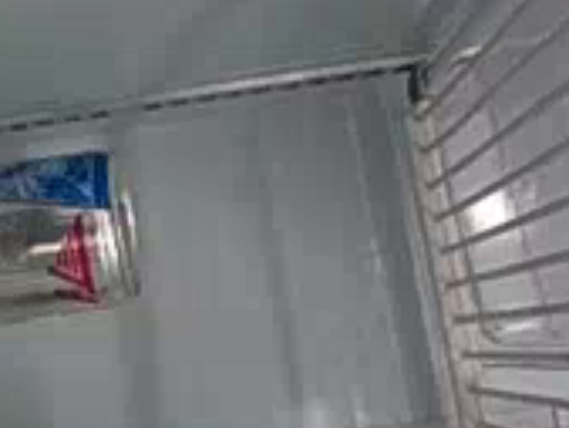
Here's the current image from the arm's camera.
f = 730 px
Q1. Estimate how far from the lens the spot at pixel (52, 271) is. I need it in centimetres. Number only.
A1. 21.6

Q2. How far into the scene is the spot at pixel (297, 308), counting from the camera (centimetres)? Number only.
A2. 39.2

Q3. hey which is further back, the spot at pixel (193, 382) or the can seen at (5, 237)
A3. spot at pixel (193, 382)

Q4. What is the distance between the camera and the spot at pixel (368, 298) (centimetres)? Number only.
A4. 39.7

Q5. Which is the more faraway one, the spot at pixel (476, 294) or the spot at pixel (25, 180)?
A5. spot at pixel (476, 294)

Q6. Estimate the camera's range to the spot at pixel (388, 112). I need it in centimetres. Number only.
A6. 40.4

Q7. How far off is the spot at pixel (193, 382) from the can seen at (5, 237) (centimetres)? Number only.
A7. 19.1

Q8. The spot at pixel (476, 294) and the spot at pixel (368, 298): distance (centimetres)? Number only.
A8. 6.1

